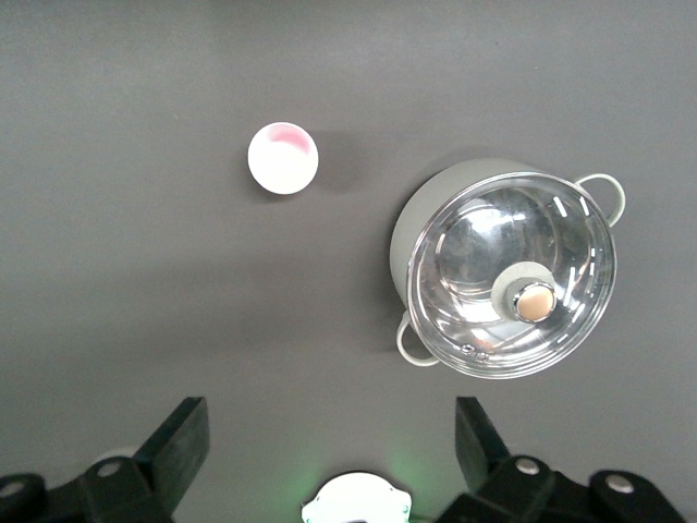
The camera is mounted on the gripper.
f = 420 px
Which is closer to the camera if you compare pixel (x=644, y=348) and the cup located at (x=283, y=160)?

cup located at (x=283, y=160)

How much distance separates the camera from pixel (x=51, y=459)? Measure in meters.

0.660

How much distance lies between the cup located at (x=283, y=160) and pixel (x=51, y=459), point to point? Measure in meters.

0.600

How far is pixel (x=181, y=48) located from pixel (x=644, y=348)? Measure in meters.

0.792

quick check: pixel (x=75, y=430) or pixel (x=529, y=331) closer to cam?

pixel (x=529, y=331)

Work out how far pixel (x=130, y=317) is from the camera's viewpoint. Measure in meters.

0.594

Which is closer to where the photo was taken from, pixel (x=621, y=317) or pixel (x=181, y=48)?

pixel (x=181, y=48)

what's the real distance pixel (x=621, y=317) to pixel (x=130, y=317)
Measure in meters.

0.733

